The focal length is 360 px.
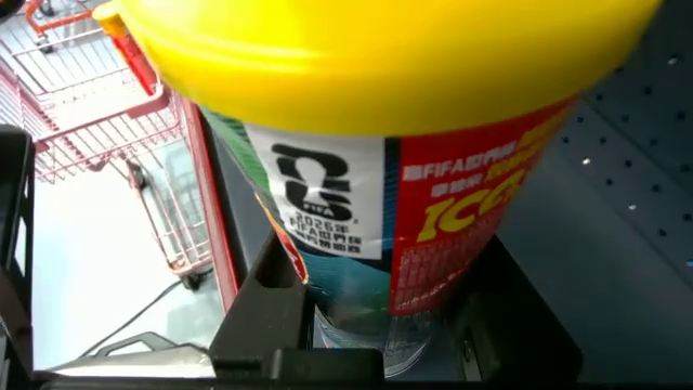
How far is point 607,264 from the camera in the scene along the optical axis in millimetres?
265

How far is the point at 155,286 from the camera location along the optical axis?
4.160 feet

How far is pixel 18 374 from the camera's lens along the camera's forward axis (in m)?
0.37

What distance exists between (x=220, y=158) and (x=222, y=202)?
40 millimetres

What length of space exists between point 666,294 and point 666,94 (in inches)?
5.40

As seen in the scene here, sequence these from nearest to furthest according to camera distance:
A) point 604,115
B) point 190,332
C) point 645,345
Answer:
point 645,345
point 604,115
point 190,332

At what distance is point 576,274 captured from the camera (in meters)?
0.26

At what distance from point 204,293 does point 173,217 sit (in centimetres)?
33.9

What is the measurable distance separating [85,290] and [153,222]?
0.31 metres

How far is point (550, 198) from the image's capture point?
30.0cm

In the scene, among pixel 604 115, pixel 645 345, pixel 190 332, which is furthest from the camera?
pixel 190 332

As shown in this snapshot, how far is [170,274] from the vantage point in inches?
50.49

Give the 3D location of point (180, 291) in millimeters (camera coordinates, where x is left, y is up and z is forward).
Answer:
(591, -346, 1259)

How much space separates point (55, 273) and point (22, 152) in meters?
1.05

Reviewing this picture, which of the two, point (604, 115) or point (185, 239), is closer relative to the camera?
point (604, 115)

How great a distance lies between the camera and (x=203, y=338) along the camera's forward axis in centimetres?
116.9

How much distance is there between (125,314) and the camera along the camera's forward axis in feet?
4.00

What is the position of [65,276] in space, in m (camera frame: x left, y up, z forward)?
(0.997, -0.293, 1.257)

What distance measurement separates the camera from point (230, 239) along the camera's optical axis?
28.7cm

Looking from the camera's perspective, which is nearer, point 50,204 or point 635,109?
point 635,109

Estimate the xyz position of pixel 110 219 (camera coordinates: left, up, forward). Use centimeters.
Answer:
(94.2, -10.1, 141.7)

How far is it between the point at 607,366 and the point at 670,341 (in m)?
0.05
